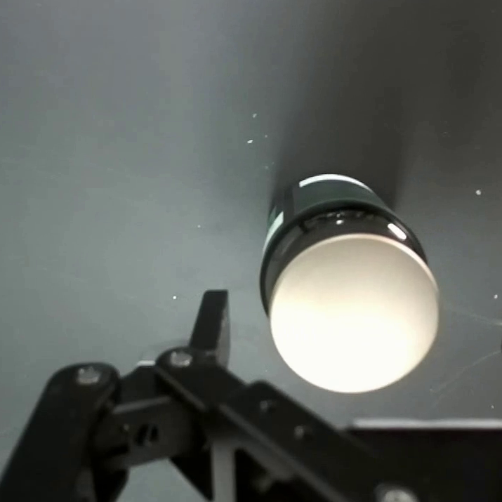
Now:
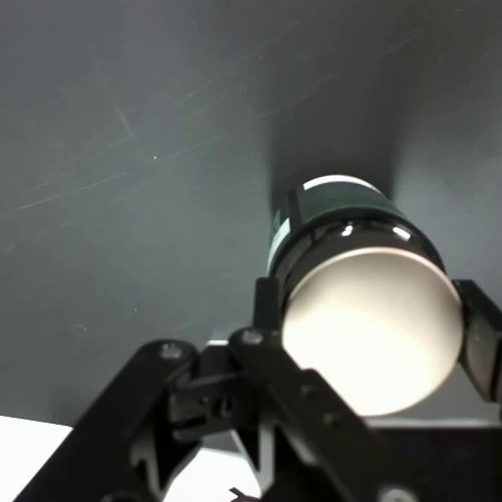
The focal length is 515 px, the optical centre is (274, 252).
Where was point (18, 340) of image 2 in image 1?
out of view
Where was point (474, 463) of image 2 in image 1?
on the gripper
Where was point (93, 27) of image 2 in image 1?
out of view
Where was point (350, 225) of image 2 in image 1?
moved
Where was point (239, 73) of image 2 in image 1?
out of view
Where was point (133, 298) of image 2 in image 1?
out of view
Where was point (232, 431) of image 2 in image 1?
on the gripper
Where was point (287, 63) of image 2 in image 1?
out of view
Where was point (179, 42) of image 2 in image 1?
out of view
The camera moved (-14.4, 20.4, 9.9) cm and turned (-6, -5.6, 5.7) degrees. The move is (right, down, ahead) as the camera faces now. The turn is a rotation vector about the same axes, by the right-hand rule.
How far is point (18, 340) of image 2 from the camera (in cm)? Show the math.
Match in image 1: out of view, so can't triangulate
Depth by eye ~ 33.0 cm
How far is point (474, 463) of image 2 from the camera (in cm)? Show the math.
Match in image 1: it moves with the camera, so can't triangulate
Depth by eye ~ 8.7 cm
